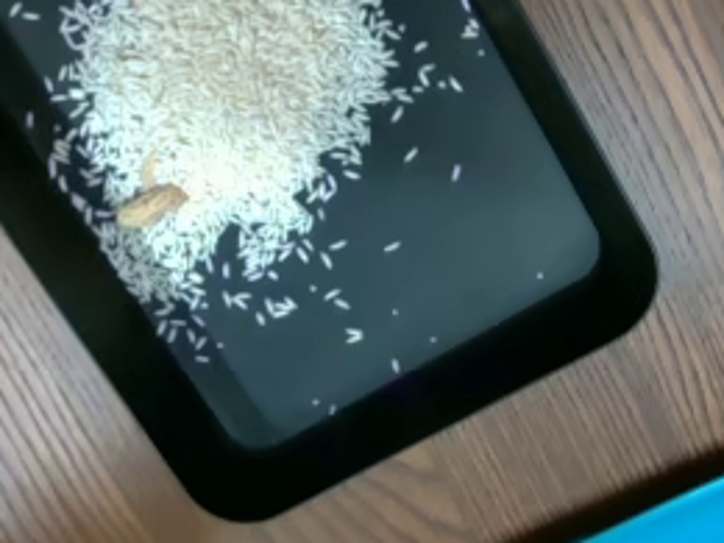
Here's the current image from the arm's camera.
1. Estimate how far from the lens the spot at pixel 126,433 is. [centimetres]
37.0 centimetres, roughly.
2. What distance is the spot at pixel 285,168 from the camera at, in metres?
Looks like 0.338 metres.
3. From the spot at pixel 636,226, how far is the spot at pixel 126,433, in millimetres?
It comes to 218 millimetres.
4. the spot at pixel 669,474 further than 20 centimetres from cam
Yep.
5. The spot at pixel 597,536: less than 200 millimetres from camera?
Nope.
